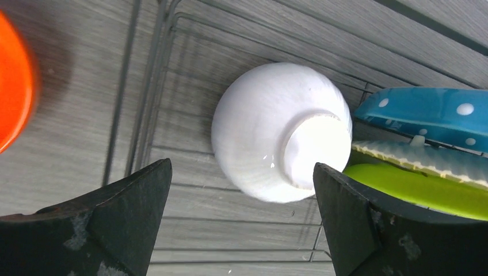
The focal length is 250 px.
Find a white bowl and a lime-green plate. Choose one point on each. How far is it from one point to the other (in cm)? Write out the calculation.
White bowl: pixel (282, 123), depth ≈ 15.8 cm
Lime-green plate: pixel (433, 192), depth ≈ 17.8 cm
Difference in the image plane ≈ 12.2 cm
Depth difference = 17.8 − 15.8 = 2.0 cm
Total distance = √(difference in the image plane² + depth difference²) = √(12.2² + 2.0²) = 12.4 cm
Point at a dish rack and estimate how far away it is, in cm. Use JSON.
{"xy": [194, 40], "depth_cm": 20.8}
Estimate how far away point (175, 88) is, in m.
0.212
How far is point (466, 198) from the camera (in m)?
0.170
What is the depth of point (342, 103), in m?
0.182
